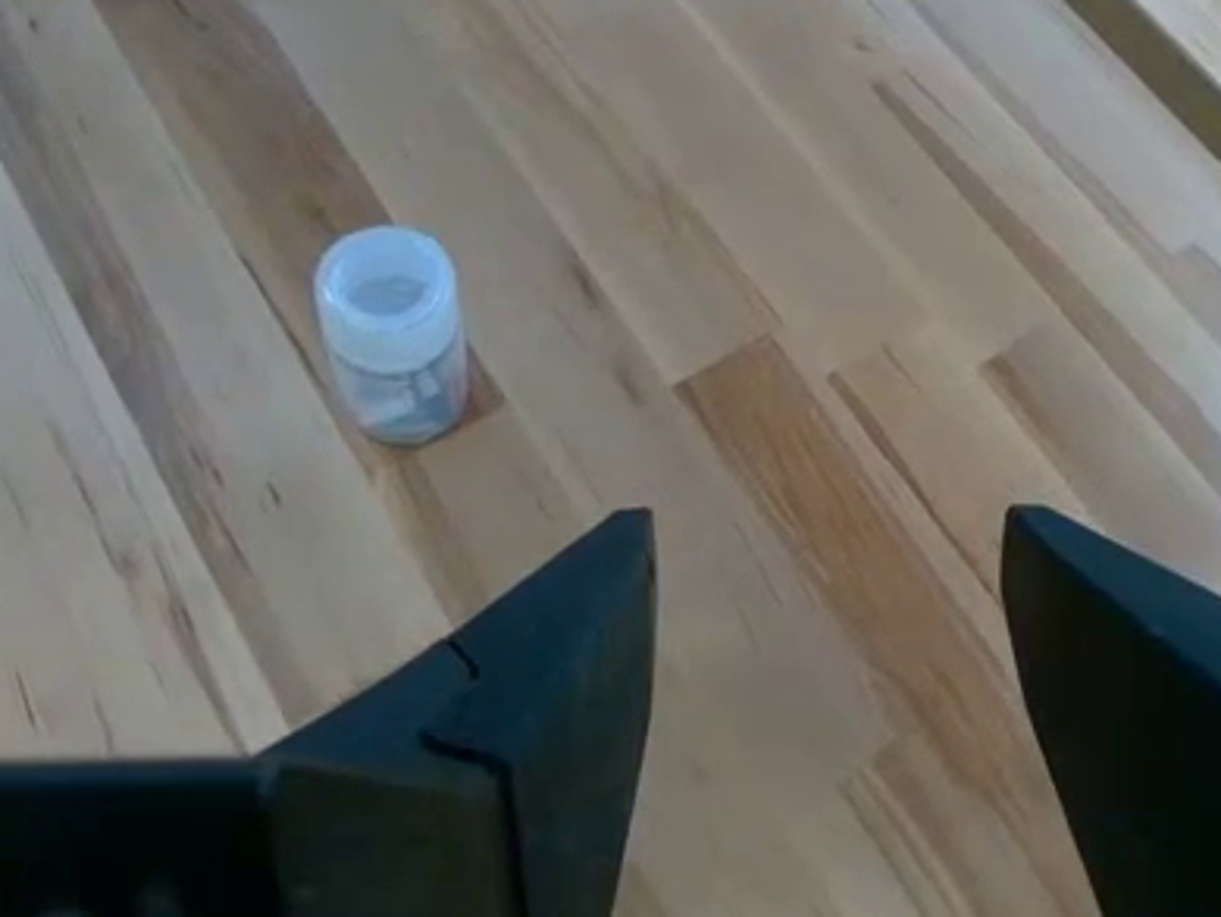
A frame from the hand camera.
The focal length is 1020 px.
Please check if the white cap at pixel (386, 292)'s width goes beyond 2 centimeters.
yes
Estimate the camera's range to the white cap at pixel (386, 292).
0.239 meters
